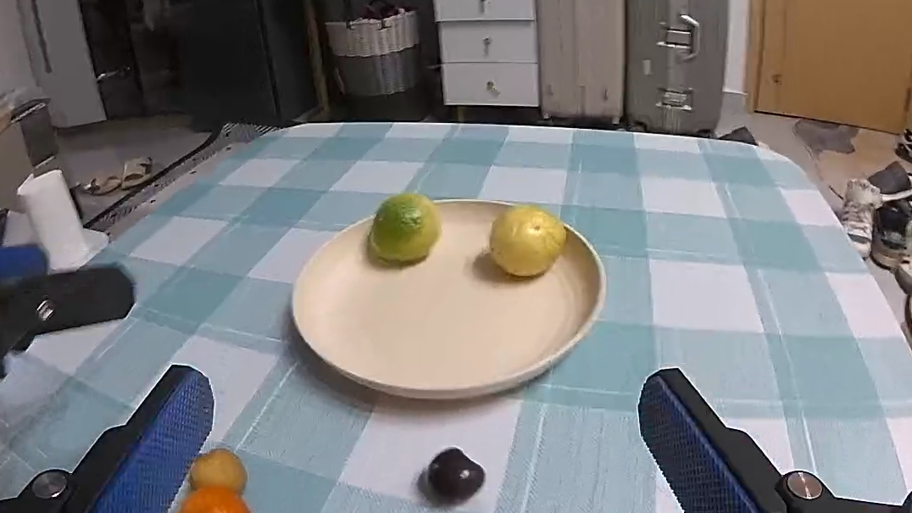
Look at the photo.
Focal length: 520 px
Q1. Measuring sideways from the small yellowish fruit at (218,471), which edge of the frame, right or left, could a ruler reach in the shortest distance? Answer in JSON.
A1. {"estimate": "left"}

Q2. For someone standing across from the camera and looking straight back at it, is the green citrus at (404,227) to the left or right of the small yellowish fruit at (218,471)? Answer in JSON.
A2. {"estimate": "left"}

Q3. Using top-left origin pixel coordinates, which of the green citrus at (404,227) or the small yellowish fruit at (218,471) has the minimum vertical coordinate? Answer in JSON.
A3. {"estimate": "the green citrus"}

